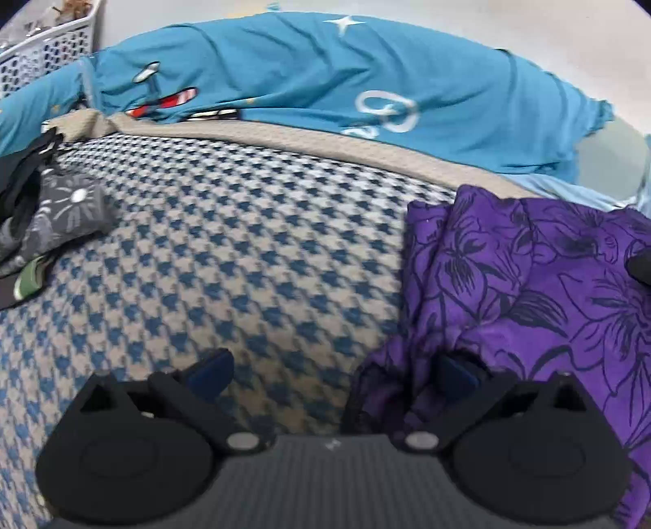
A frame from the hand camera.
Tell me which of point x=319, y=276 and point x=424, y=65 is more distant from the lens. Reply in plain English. Between point x=319, y=276 and point x=424, y=65, the object deeper in the scene is point x=424, y=65.
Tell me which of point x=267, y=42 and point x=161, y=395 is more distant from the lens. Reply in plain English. Between point x=267, y=42 and point x=161, y=395, the object deeper in the scene is point x=267, y=42.
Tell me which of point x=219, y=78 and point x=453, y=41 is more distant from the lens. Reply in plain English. Between point x=219, y=78 and point x=453, y=41, the object deeper in the scene is point x=219, y=78.
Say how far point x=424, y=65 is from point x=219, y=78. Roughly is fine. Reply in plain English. The distance separating point x=424, y=65 and point x=219, y=78 is roughly 28 cm.
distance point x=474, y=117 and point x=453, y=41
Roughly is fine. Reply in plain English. The distance of point x=474, y=117 from point x=453, y=41 is about 10 cm.
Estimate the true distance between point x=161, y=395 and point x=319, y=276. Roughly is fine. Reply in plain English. Measured point to point, point x=161, y=395 and point x=319, y=276 are 15 cm apart.
